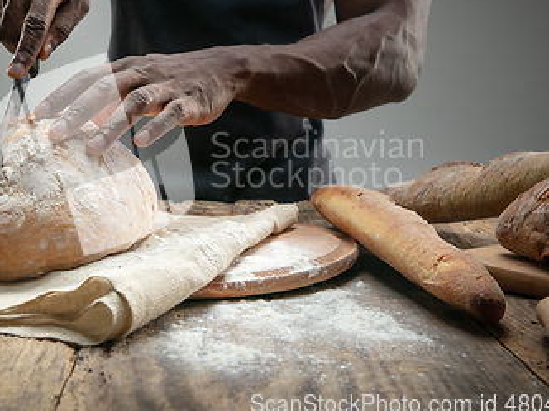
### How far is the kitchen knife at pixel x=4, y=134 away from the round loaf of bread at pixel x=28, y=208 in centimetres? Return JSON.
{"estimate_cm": 9.1}

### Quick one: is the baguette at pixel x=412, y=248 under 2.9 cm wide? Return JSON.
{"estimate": false}

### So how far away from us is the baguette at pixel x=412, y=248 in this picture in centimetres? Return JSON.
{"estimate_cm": 58.7}

